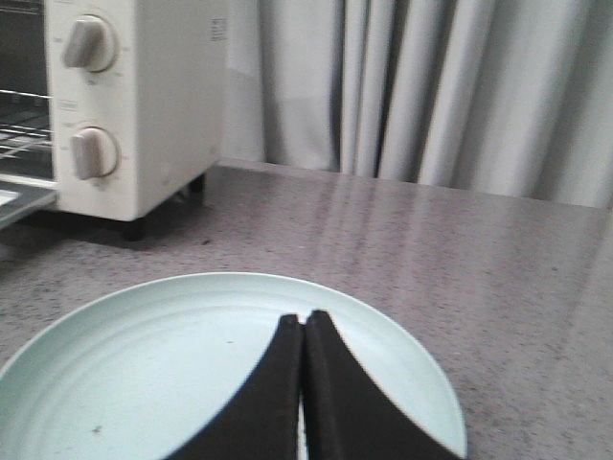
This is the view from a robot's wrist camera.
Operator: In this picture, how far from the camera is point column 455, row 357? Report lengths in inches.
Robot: around 11.3in
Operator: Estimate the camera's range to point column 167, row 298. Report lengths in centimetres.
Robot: around 27.9cm
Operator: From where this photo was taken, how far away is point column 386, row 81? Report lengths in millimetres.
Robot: around 646mm
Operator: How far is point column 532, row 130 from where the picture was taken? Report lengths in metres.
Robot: around 0.636m
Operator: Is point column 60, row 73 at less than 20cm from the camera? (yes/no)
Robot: no
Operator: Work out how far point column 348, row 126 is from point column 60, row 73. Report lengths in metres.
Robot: around 0.405m
